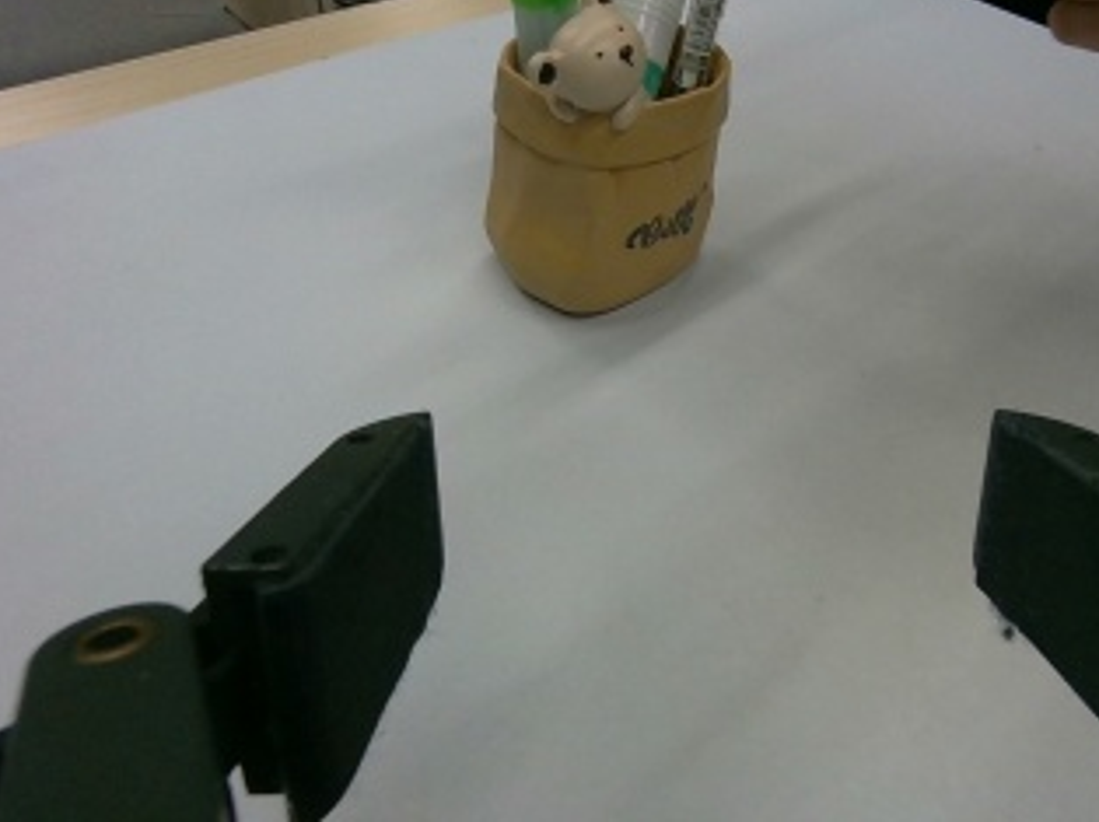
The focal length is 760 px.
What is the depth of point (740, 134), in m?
0.373
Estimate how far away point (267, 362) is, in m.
0.247
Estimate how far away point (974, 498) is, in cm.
23.6
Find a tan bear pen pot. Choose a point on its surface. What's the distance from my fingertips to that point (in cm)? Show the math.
Where the fingertips would meet: pixel (715, 453), depth ≈ 11.4 cm
Tan bear pen pot: pixel (603, 190), depth ≈ 23.7 cm
Ahead = object depth - fingertip depth = 23.7 - 11.4 = 12.3 cm
Right of the fingertips ≈ -2.4 cm
Down from the fingertips ≈ -7.4 cm
Distance = √(ahead² + right² + down²) = √(12.3² + (-2.4)² + (-7.4)²) = 14.6 cm
